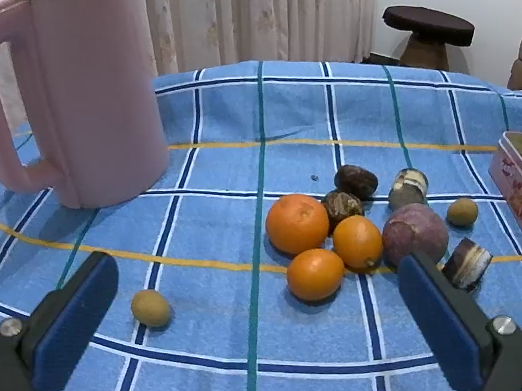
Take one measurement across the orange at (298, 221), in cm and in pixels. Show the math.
Actual size ≈ 4.6 cm
Opposite edges: (266, 233), (326, 212)
Apparent size = √((326 − 266)² + (233 − 212)²) = 64 px
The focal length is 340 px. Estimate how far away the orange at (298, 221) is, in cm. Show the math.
Distance from the camera = focal length × actual size / apparent size = 340 × 4.6 / 64 = 24.4 cm
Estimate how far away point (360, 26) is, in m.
2.171
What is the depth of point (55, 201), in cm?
29.8
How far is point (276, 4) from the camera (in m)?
1.374
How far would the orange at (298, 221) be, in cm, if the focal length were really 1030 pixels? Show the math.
Distance from the camera = focal length × actual size / apparent size = 1030 × 4.6 / 64 = 74.0 cm
